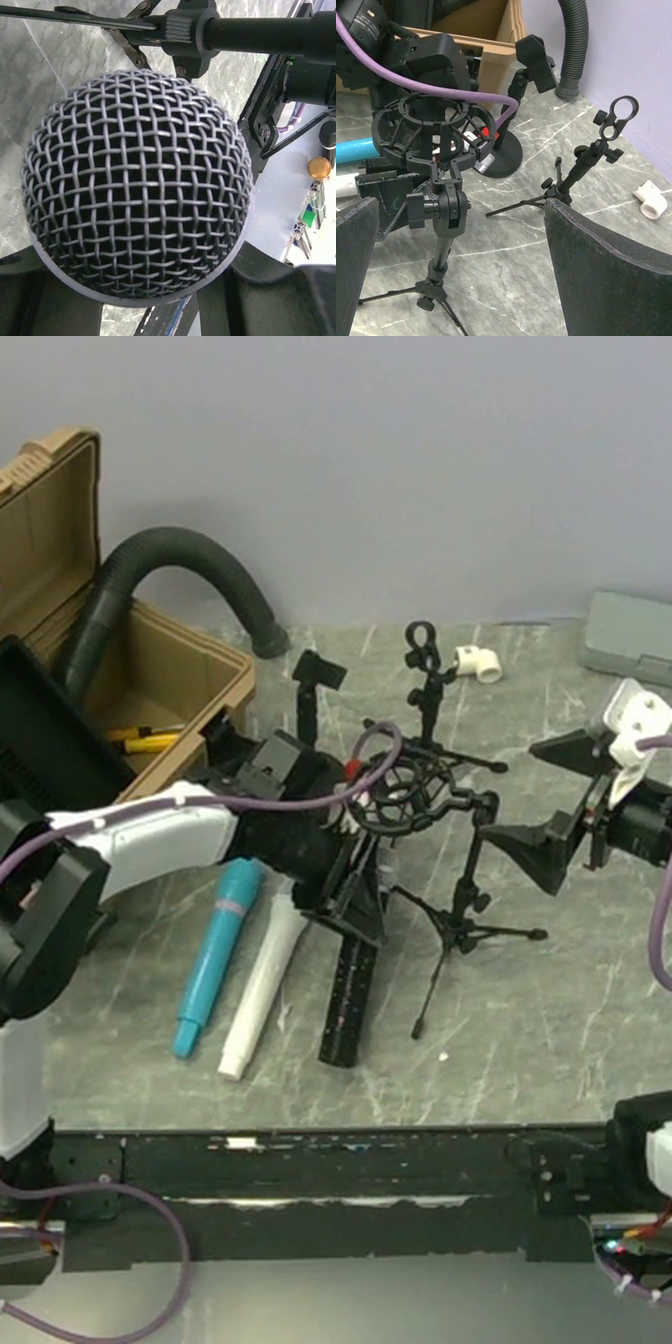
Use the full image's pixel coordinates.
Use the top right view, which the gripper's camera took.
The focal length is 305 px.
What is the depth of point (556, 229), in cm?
12.6
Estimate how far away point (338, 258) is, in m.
0.106
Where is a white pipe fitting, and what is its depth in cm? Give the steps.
Position in the image: (651, 202)
Opposite edges: (640, 186), (661, 215)
Span in pixels = √((661 − 640)² + (215 − 186)²) = 36 px
True span ≈ 6.0 cm
Depth = focal length × true span ÷ span in pixels = 305 × 6.0 ÷ 36 = 50.8 cm
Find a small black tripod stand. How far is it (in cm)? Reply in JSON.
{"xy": [441, 210], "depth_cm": 17.9}
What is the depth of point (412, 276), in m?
0.440
